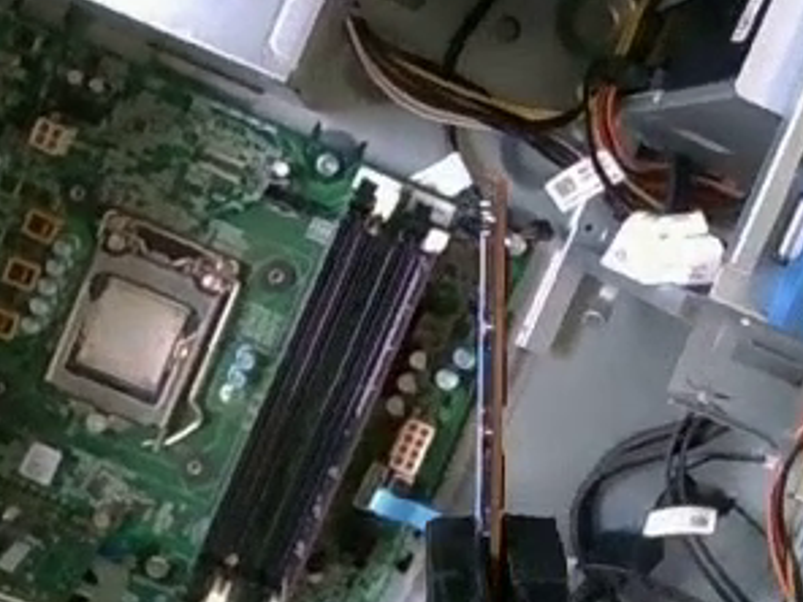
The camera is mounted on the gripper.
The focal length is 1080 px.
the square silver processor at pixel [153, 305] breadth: 0.049 m
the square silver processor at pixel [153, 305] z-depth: 0.374 m
